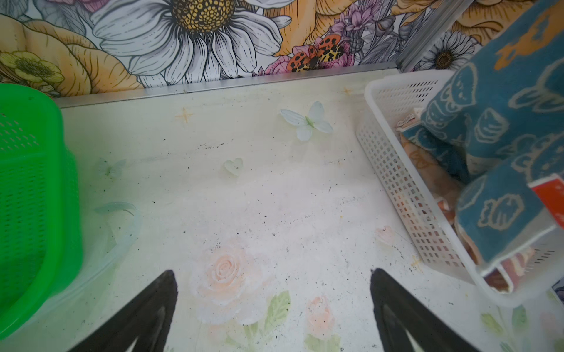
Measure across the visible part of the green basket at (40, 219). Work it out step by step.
Real size: about 22.7 cm
Opposite edges: (41, 92), (41, 305)
Size in pixels = 305 - 92 = 213 px
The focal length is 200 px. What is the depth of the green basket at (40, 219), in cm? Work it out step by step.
Depth = focal length * real size / size in pixels = 200 * 22.7 / 213 = 21.3 cm
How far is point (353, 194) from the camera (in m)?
0.379
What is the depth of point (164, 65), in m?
0.383
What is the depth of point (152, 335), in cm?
8.0
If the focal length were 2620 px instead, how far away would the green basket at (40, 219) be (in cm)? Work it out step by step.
Depth = focal length * real size / size in pixels = 2620 * 22.7 / 213 = 279.2 cm
